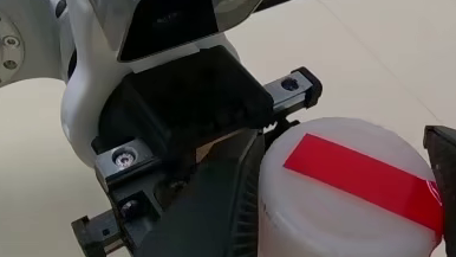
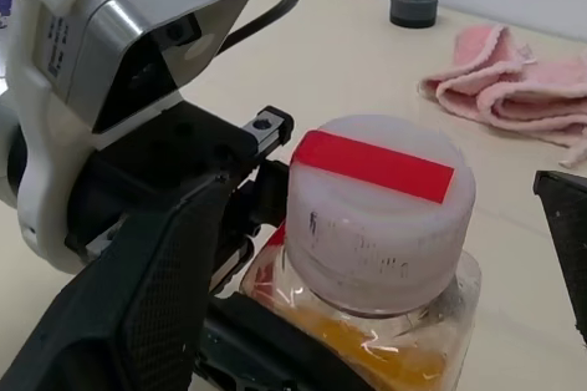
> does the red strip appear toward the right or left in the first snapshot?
Right.
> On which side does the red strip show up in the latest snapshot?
Right.
